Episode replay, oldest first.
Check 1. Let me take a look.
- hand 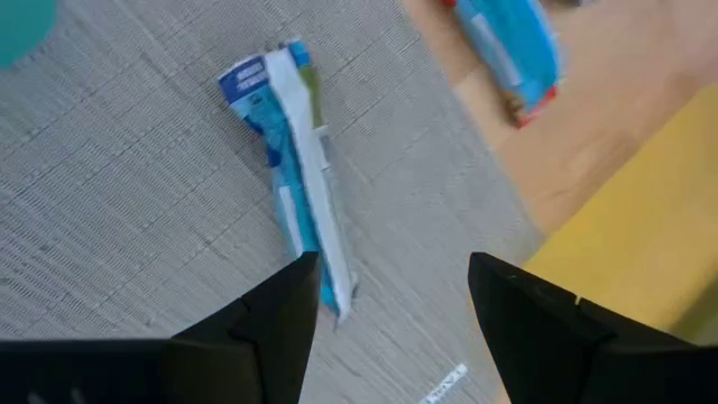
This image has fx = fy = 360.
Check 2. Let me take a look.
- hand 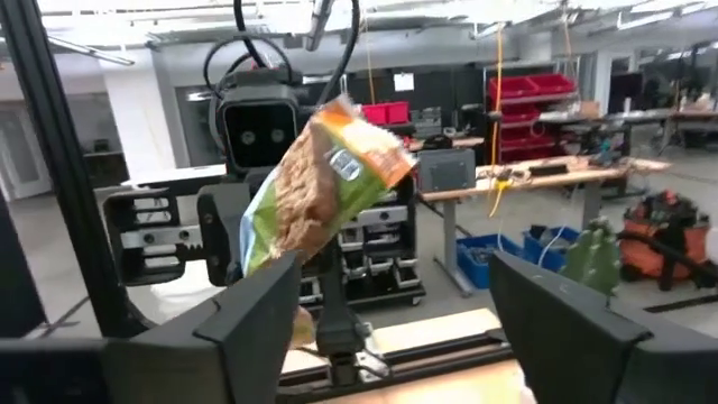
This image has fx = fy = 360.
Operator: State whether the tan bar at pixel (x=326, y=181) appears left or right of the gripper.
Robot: left
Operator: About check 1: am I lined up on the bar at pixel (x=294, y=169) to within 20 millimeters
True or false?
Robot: false
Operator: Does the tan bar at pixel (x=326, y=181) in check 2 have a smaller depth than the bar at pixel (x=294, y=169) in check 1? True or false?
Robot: true
